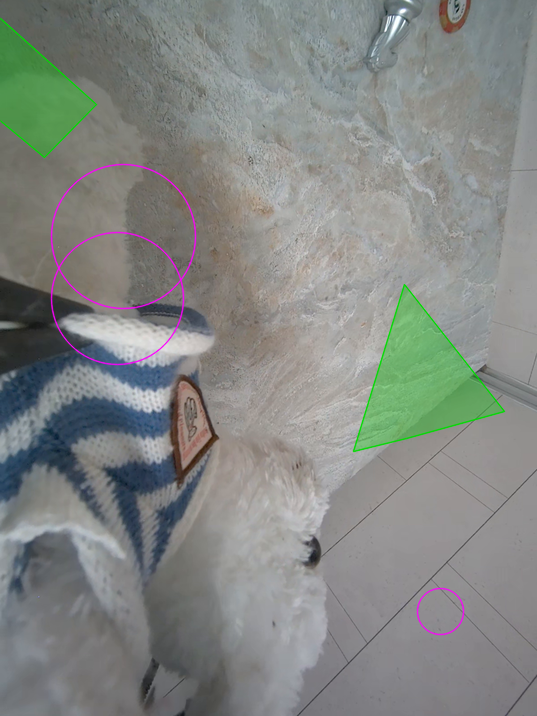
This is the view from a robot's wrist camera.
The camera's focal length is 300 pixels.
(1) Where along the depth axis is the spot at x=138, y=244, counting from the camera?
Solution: 23.3 cm.
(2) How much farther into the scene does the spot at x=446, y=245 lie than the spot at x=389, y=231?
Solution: 7.2 cm.
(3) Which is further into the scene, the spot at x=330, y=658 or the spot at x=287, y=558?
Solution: The spot at x=330, y=658.
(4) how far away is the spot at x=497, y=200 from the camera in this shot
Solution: 45.4 cm.
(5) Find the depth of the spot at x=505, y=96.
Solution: 36.1 cm.
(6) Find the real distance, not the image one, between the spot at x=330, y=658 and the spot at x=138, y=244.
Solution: 66.3 cm.
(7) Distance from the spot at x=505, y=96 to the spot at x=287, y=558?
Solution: 54.9 cm.
